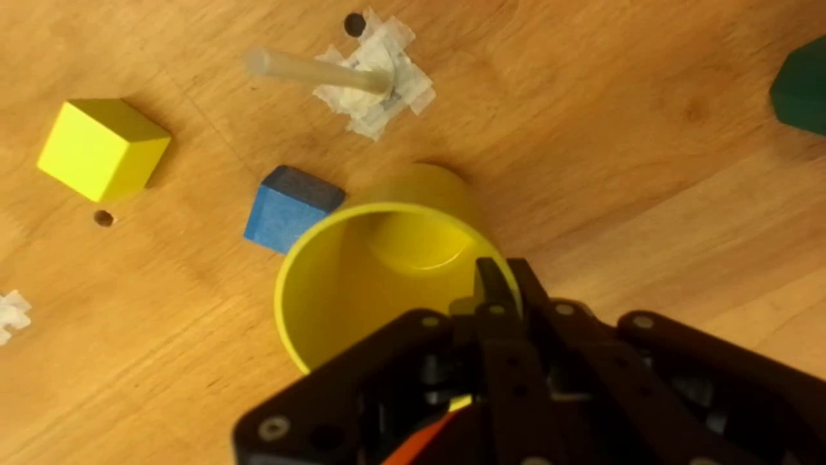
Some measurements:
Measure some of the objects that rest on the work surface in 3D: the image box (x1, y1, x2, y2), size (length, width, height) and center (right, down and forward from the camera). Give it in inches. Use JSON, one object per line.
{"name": "yellow block", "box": [37, 99, 171, 202], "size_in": [1.4, 1.4, 1.1], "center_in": [-5.2, -1.5, 8.3]}

